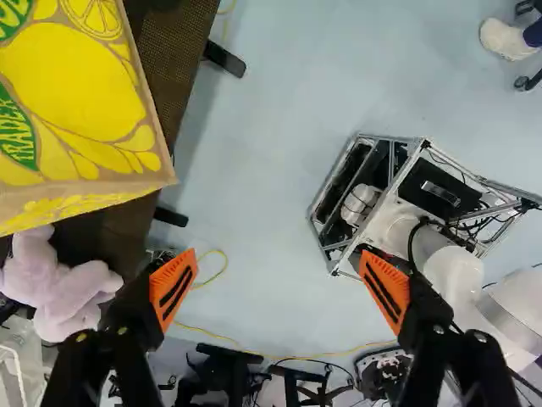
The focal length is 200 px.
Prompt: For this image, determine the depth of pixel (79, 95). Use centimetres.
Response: 30.5

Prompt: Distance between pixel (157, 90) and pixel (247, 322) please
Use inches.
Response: 62.8

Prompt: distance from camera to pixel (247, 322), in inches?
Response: 61.0

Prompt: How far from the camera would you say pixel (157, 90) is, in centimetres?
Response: 40.9

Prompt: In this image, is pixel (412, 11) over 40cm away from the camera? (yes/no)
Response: Yes

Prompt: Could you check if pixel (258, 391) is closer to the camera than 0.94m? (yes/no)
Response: No

